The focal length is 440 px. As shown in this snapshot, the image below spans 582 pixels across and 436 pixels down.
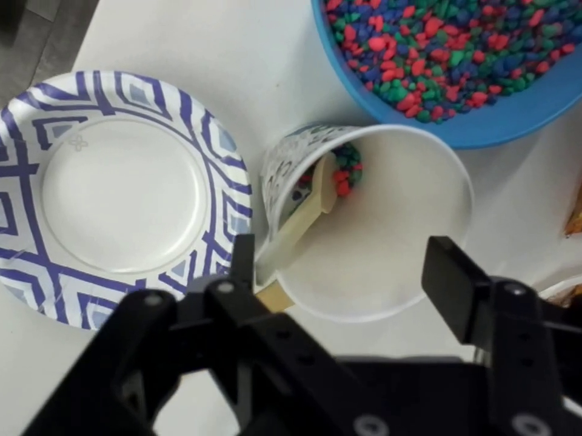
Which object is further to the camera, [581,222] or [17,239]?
[581,222]

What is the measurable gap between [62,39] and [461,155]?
978mm

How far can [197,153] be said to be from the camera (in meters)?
0.26

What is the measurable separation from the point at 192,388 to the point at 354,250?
18.1 centimetres

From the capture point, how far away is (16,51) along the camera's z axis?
96.2 cm

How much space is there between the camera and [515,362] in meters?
0.09

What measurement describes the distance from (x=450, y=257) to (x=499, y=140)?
121mm

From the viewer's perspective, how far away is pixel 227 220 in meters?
0.26

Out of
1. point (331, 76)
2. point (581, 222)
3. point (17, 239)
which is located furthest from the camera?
point (581, 222)

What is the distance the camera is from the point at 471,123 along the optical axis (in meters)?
0.26

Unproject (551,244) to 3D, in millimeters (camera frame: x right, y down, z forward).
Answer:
(205, 21, 367)

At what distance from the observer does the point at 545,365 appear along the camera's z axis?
0.09m

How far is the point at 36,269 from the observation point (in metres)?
0.25

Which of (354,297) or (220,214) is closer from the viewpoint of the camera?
(354,297)

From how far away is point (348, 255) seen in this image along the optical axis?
9.92 inches

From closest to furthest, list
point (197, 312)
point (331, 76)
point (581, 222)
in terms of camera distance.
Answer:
1. point (197, 312)
2. point (331, 76)
3. point (581, 222)

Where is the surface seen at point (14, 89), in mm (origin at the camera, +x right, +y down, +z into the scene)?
(-636, -295, 982)

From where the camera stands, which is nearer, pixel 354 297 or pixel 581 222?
pixel 354 297

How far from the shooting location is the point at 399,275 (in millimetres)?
223

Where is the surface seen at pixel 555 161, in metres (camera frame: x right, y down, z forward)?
(0.193, -0.041, 0.342)

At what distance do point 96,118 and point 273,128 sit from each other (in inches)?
4.20

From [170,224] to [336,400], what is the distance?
8.82 inches

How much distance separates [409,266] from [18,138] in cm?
21.0
